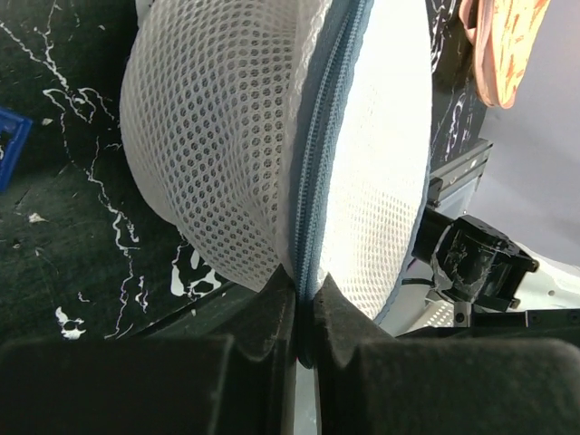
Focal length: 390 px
Distance of point [41, 75] from the lens, in millimetres?
Answer:
about 155 millimeters
Distance of point [103, 215] from the lens, in millimetres?
Answer:
about 199 millimeters
Distance of point [550, 229] from the lens, in millimetres?
Answer:
about 622 millimeters
Distance of point [442, 181] from the lens, in millimetres?
Answer:
about 539 millimeters
